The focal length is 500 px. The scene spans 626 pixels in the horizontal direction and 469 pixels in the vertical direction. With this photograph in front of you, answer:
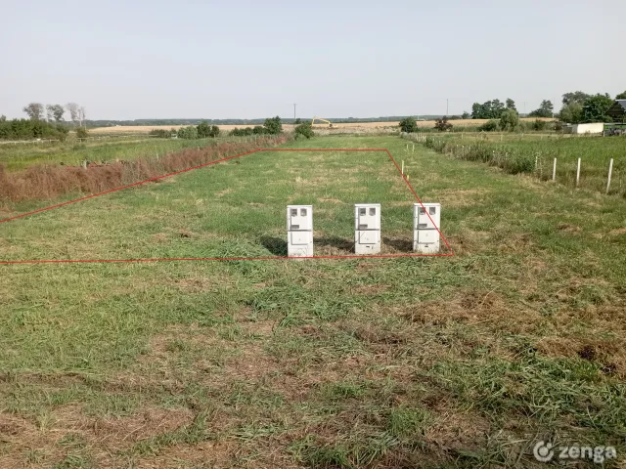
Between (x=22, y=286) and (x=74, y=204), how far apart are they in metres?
9.41

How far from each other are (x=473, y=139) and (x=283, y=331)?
51621mm

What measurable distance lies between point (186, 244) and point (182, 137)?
64.5 meters

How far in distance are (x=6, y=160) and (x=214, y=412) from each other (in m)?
31.7

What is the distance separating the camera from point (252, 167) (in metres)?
29.5

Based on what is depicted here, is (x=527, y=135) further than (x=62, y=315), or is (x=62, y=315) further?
(x=527, y=135)

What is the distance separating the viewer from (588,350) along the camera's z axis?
5.35 meters

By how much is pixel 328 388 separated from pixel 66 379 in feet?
8.76

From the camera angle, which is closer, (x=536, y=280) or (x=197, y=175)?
(x=536, y=280)

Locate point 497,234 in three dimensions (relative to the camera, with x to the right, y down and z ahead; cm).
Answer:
(402, -1, 1090)

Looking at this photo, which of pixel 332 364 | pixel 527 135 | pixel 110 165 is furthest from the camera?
pixel 527 135

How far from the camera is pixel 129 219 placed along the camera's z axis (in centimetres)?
1394

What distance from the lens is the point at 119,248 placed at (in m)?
10.5

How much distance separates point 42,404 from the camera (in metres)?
4.62

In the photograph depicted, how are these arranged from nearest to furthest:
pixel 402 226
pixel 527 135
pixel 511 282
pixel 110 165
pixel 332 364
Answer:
1. pixel 332 364
2. pixel 511 282
3. pixel 402 226
4. pixel 110 165
5. pixel 527 135

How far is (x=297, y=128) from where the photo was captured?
249 ft

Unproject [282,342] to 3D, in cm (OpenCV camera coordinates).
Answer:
(-36, 126, 584)

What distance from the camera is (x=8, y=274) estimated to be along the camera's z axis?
895 centimetres

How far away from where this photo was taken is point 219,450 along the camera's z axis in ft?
12.8

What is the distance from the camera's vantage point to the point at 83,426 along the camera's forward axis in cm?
424

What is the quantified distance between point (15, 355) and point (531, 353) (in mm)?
5724

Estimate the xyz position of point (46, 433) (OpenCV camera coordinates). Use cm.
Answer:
(-222, 165, 415)
